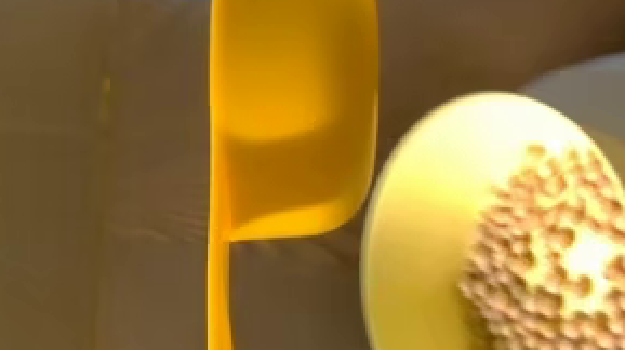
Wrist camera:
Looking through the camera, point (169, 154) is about 726 millimetres away.
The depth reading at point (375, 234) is 283 millimetres.
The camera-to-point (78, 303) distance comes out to 934 millimetres.
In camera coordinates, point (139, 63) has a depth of 848 millimetres.
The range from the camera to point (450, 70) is 377 millimetres.
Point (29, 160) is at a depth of 907 millimetres.
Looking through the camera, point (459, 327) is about 283 millimetres away.
